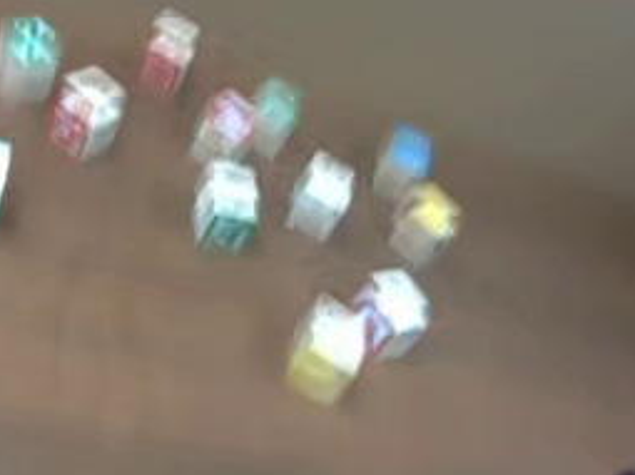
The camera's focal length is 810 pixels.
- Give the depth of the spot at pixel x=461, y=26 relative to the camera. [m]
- 0.70 m.
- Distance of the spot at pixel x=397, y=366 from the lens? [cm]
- 50 cm.
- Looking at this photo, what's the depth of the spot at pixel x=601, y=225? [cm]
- 79 cm.
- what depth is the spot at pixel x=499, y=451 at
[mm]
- 494 mm.
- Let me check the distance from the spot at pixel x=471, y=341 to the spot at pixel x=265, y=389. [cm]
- 18 cm.
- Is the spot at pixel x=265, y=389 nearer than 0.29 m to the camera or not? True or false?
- False.
